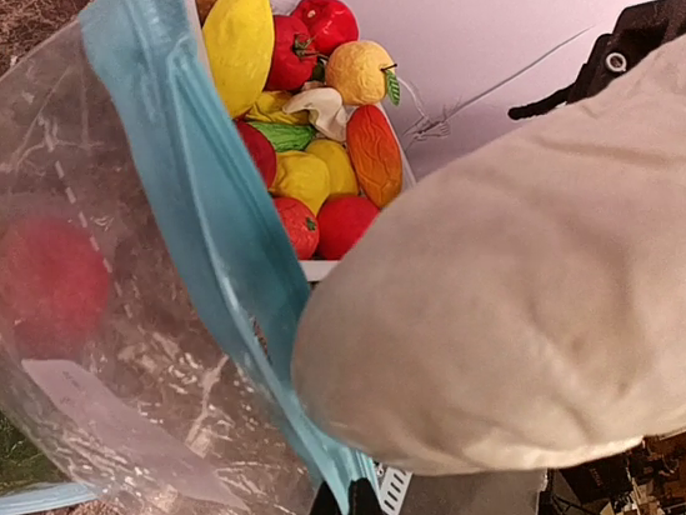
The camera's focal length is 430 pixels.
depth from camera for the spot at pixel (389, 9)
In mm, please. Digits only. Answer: 563
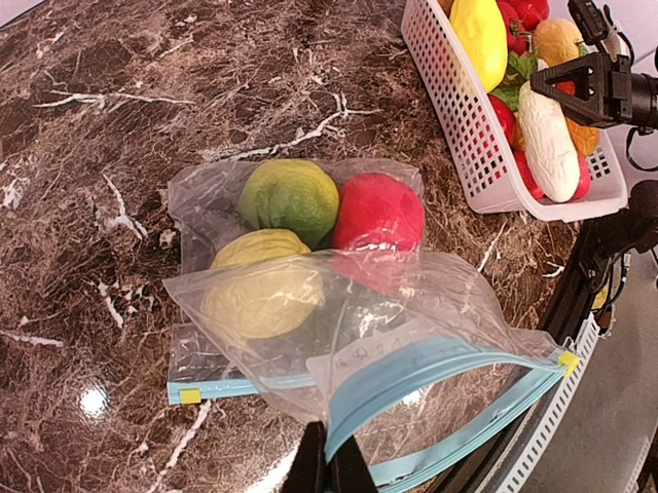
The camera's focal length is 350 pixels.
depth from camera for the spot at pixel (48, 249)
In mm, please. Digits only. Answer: 229
